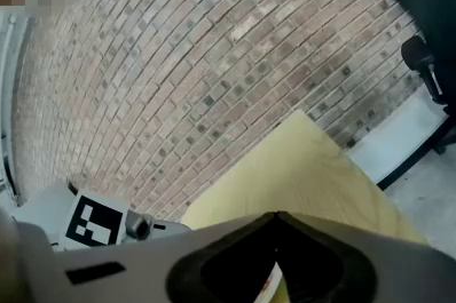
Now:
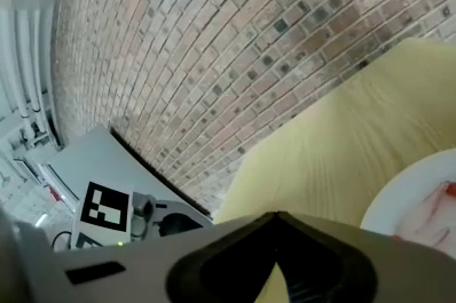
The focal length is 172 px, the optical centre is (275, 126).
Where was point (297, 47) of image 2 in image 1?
[223, 117]
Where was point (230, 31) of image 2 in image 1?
[170, 105]
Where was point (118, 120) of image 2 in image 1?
[76, 176]
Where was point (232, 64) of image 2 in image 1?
[173, 132]
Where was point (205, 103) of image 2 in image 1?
[153, 164]
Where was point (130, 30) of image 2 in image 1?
[86, 96]
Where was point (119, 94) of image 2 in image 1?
[77, 152]
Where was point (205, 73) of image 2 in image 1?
[151, 139]
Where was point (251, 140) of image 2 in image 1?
[196, 194]
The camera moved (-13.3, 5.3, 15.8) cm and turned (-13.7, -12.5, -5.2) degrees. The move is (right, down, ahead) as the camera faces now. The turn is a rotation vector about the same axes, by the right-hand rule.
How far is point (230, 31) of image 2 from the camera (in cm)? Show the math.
Match in image 1: (170, 105)
Lens distortion: too large to triangulate
Depth by eye ≈ 59.4 cm
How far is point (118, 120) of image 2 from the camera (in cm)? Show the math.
Match in image 1: (76, 176)
Lens distortion: too large to triangulate
Depth by eye ≈ 100.0 cm
